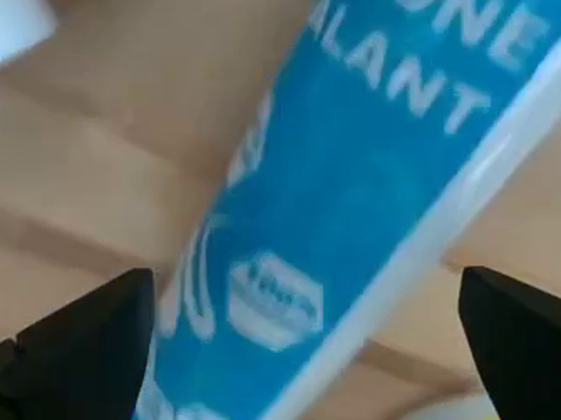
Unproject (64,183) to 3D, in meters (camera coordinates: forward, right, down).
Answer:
(0.146, -0.059, -0.007)

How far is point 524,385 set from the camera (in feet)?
0.283

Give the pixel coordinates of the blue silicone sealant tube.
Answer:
[392,159]

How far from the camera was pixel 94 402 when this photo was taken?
0.077m

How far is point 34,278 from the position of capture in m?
0.165

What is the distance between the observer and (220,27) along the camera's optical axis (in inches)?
4.85

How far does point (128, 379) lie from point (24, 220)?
0.083m

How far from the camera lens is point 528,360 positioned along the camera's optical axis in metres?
0.085

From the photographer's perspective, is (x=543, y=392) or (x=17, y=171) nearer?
(x=543, y=392)

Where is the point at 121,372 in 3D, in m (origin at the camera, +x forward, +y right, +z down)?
(0.087, -0.025, 0.026)

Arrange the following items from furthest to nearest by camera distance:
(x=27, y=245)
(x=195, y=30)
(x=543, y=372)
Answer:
1. (x=27, y=245)
2. (x=195, y=30)
3. (x=543, y=372)

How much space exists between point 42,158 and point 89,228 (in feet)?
0.079

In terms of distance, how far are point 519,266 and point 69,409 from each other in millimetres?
131

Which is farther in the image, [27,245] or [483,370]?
[27,245]

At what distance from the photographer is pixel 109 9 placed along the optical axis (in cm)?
12.2

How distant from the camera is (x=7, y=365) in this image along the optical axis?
0.065m

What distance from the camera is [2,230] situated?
156 mm

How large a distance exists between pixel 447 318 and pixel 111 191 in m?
0.109
